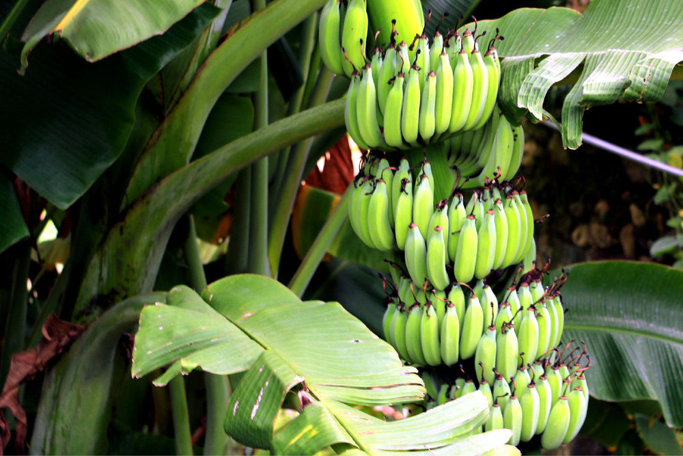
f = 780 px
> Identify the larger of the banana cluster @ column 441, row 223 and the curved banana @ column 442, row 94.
banana cluster
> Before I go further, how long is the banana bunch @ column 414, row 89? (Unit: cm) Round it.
25
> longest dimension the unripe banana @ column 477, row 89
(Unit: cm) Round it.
11
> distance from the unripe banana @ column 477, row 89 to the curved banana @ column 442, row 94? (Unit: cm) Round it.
5
